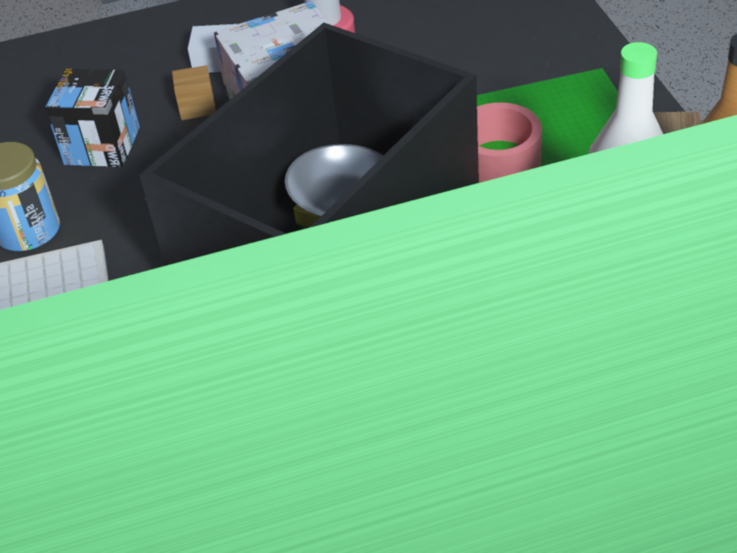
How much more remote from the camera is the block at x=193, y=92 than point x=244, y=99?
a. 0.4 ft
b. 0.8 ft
b
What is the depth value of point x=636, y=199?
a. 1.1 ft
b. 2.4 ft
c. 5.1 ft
b
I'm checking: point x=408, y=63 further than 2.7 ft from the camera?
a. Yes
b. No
a
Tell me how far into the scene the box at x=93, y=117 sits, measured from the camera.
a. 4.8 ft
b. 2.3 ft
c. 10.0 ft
a
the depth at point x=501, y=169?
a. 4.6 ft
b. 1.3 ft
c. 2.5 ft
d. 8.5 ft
a
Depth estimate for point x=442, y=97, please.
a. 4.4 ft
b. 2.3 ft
a
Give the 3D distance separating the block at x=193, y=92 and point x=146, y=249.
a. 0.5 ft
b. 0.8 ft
b
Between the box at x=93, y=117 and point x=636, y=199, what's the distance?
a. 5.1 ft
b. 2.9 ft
b
